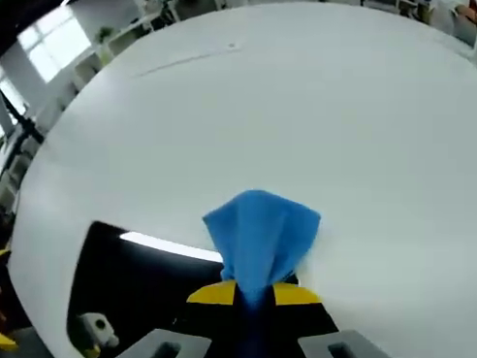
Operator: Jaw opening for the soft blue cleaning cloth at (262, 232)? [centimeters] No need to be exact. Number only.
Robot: 6
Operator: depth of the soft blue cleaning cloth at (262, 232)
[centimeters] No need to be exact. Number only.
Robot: 11
